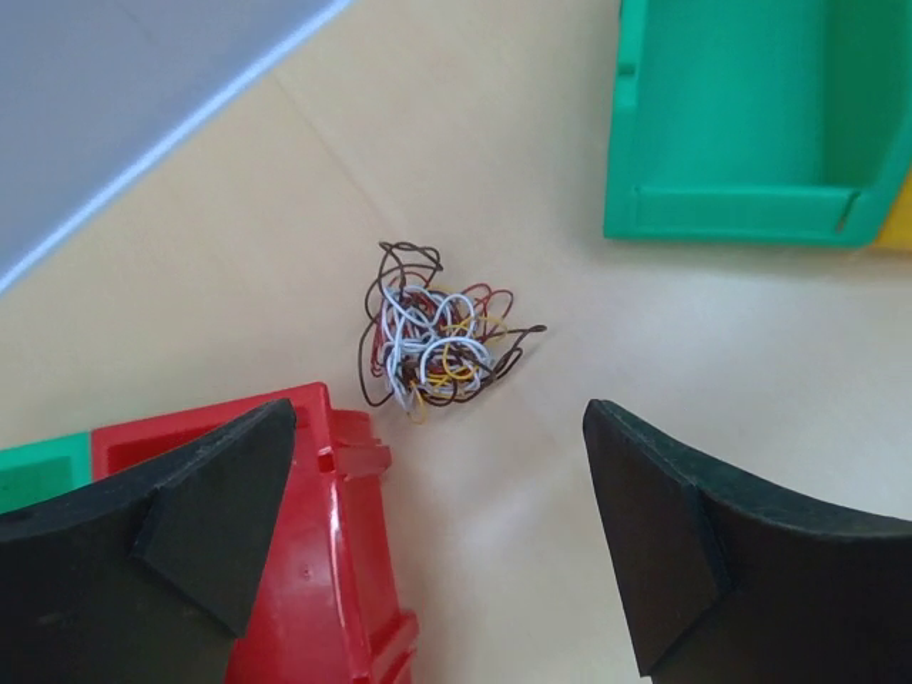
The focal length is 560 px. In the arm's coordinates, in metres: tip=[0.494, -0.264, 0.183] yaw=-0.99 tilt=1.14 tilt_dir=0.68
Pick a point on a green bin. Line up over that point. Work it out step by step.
Green bin: pixel (726, 114)
Spot straight below the gripper: (510, 447)
Gap right in the image ≈ 0.123 m
Gap up in the image ≈ 0.173 m
Image right, in the arm's axes = (cos(yaw), sin(yaw)) = (cos(-0.99), sin(-0.99)) = (0.549, -0.836)
Image up, in the arm's axes = (-sin(yaw), cos(yaw)) = (0.836, 0.549)
Move = gap right × image right + gap up × image up = 0.123 × (0.549, -0.836) + 0.173 × (0.836, 0.549) = (0.212, -0.008) m
Target = tip + move = (0.494, -0.264) + (0.212, -0.008) = (0.706, -0.272) m
Distance to move = √(0.212² + (-0.008)²) = 0.212 m
Lined up already (within 0.02 m)? 0.212 ≥ 0.02, so no
